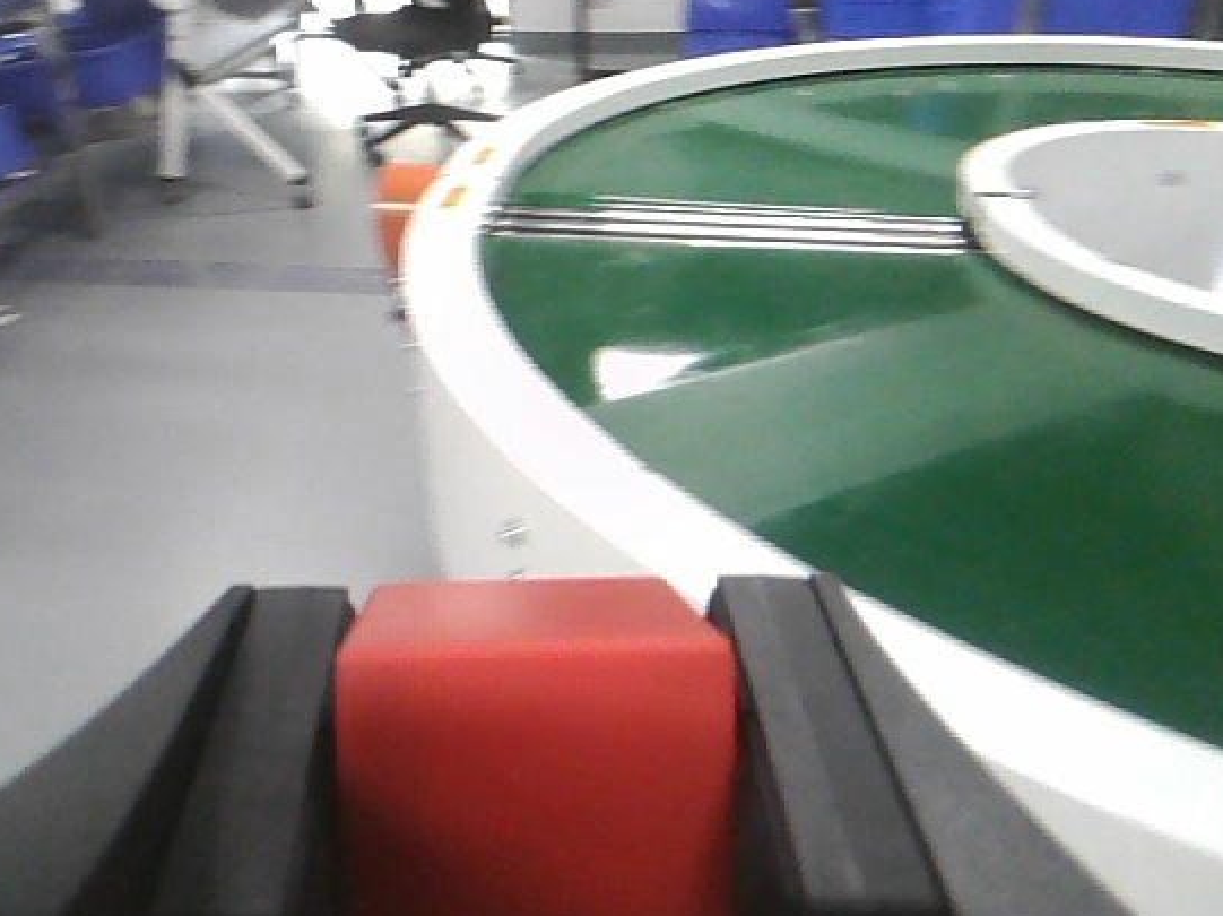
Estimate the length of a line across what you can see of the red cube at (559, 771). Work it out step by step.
True span ~ 3.4 cm
Edge pixels: (337, 771), (735, 771)
Span in pixels = 735 - 337 = 398 px
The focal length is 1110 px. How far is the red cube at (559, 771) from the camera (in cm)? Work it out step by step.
Depth = focal length * true span / span in pixels = 1110 * 3.4 / 398 = 9.5 cm
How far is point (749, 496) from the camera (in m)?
0.70
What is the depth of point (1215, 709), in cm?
51.7
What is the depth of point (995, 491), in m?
0.70
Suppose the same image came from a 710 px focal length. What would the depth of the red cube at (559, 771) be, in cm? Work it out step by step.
Depth = focal length * true span / span in pixels = 710 * 3.4 / 398 = 6.1 cm
